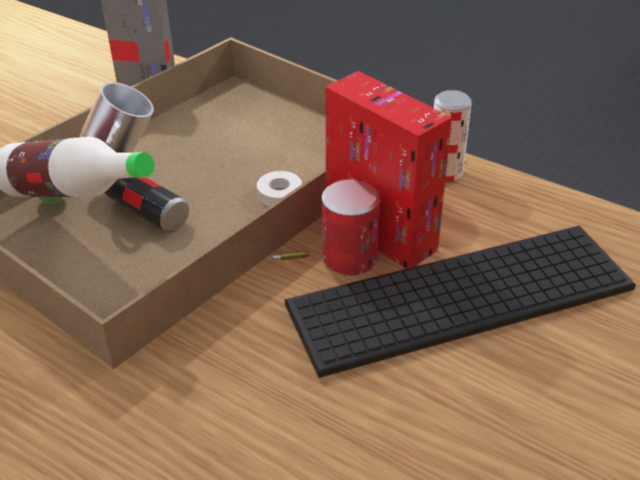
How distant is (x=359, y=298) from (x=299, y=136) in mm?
409

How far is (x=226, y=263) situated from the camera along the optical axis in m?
1.07

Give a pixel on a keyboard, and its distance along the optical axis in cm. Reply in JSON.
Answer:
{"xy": [452, 299], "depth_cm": 104.5}

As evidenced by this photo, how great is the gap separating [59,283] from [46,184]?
0.13 meters

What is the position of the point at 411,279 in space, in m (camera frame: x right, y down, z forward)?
(0.119, 0.051, 1.072)

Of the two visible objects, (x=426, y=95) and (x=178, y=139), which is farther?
(x=426, y=95)

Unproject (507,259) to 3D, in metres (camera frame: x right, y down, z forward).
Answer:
(0.249, 0.026, 1.098)

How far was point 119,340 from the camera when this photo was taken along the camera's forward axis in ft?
3.17

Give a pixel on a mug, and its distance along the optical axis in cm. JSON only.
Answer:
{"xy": [116, 121], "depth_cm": 114.4}

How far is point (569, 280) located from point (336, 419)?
1.204 feet

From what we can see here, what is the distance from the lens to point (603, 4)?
3.91m

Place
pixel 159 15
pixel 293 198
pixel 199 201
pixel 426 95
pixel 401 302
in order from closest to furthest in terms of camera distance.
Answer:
pixel 401 302, pixel 293 198, pixel 199 201, pixel 159 15, pixel 426 95

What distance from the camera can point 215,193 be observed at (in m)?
1.24

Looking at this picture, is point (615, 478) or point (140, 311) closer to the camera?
point (615, 478)

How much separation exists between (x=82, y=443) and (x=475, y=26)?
3.23m

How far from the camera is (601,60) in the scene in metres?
3.48

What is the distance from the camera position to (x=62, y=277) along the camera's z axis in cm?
110.2

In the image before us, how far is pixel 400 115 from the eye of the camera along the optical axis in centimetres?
100.7

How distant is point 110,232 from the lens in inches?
46.23
